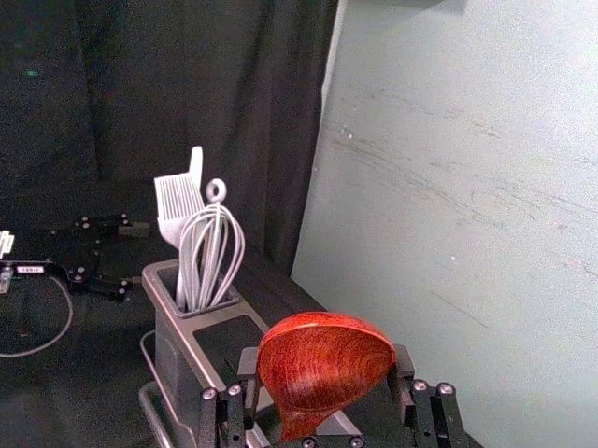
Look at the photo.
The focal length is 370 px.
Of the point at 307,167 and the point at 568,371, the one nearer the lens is the point at 568,371.
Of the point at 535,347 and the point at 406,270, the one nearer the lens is the point at 535,347.
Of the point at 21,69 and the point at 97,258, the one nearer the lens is the point at 97,258.
